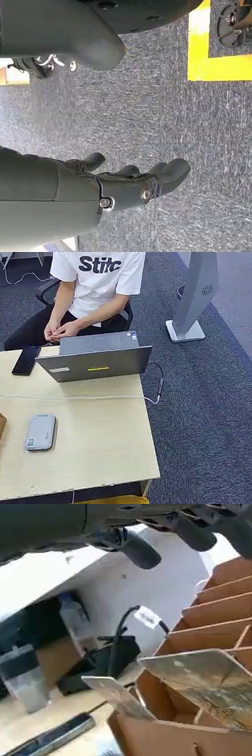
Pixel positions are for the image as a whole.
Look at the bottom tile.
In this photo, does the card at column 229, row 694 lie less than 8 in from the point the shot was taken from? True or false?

true

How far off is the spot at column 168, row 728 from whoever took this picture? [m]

0.223 m

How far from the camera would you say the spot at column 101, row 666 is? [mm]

789 mm

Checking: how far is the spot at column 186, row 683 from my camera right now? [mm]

153 mm

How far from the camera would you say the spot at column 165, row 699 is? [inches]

12.4 in

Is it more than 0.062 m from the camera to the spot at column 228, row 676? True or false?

true

